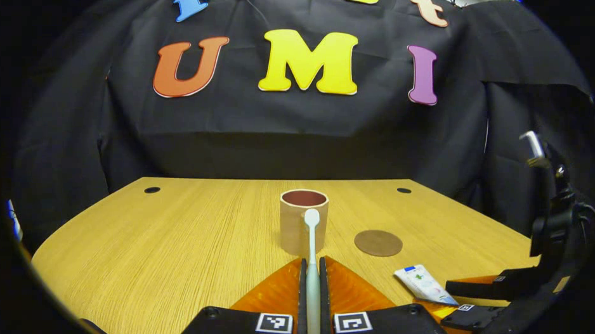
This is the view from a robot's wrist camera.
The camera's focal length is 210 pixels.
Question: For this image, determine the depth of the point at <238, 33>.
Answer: Approximately 592 mm.

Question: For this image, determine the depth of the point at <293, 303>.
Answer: Approximately 75 mm.

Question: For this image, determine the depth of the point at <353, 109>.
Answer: Approximately 656 mm.

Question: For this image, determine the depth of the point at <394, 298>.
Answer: Approximately 180 mm.

